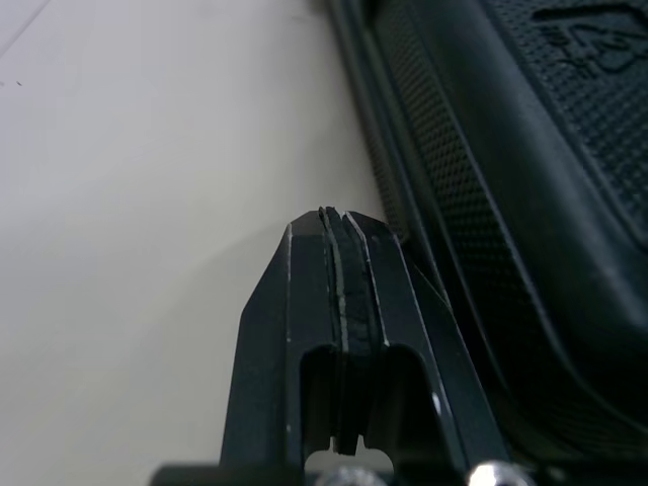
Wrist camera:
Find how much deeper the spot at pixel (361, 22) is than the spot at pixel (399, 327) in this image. 5.8 cm
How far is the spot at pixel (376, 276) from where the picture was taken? 6.3 cm
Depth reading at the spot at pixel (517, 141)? 6.2 cm
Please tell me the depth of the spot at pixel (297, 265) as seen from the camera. 6.4 cm
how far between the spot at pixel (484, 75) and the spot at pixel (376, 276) 3.9 cm
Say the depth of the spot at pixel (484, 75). 6.8 cm
